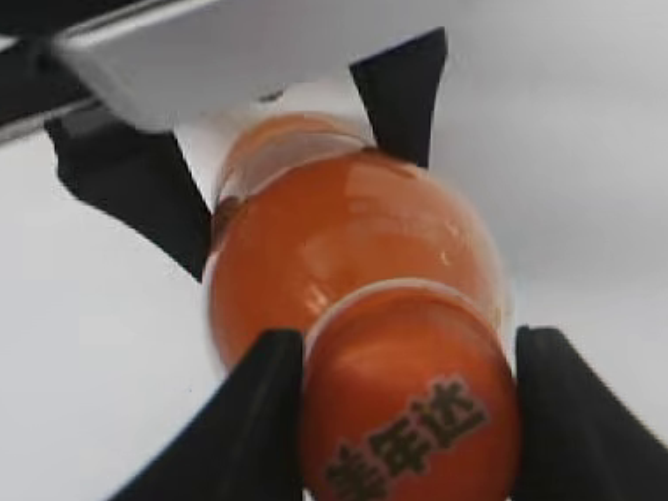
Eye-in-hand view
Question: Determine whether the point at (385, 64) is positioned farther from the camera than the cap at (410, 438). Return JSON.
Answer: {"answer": true}

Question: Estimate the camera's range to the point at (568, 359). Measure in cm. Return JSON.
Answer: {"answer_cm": 10.5}

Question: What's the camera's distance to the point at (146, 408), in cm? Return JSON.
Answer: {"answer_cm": 34.5}

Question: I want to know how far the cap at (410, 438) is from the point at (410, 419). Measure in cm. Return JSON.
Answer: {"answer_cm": 0.2}

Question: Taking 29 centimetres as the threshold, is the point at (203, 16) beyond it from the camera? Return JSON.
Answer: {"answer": false}

